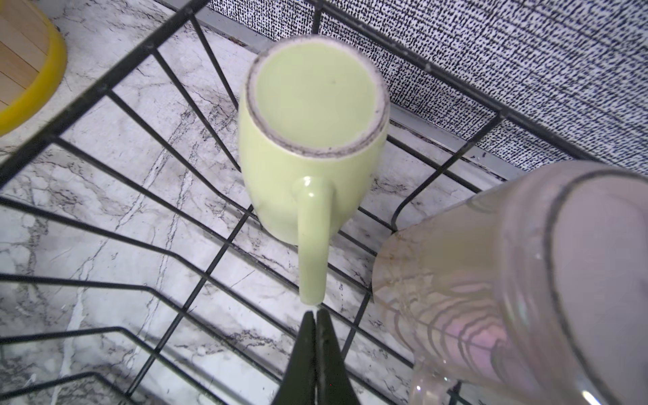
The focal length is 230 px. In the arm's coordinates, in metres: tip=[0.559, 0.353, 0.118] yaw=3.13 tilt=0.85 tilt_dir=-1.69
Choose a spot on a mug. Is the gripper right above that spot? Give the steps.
Mug: at (308, 105)
Going straight down, the gripper lands at: (302, 309)
Gap right in the picture: about -0.009 m (measured parallel to the ground, though from here the point appears right of the landing spot)
Gap up in the picture: about 0.070 m
Picture right, in the arm's axes = (cos(yaw), sin(yaw)) = (cos(3.13), sin(3.13)) = (-1.000, 0.012)
Picture up, in the arm's axes = (-sin(yaw), cos(yaw)) = (-0.012, -1.000)
Move = gap right * picture right + gap up * picture up = -0.009 * (-1.000, 0.012) + 0.070 * (-0.012, -1.000) = (0.008, -0.070) m
Target = tip + move = (0.559, 0.353) + (0.008, -0.070) = (0.567, 0.283) m
Length of the move = sqrt(0.008^2 + (-0.070)^2) = 0.070 m
Lined up (within 0.02 m)? 0.070 >= 0.02, so no
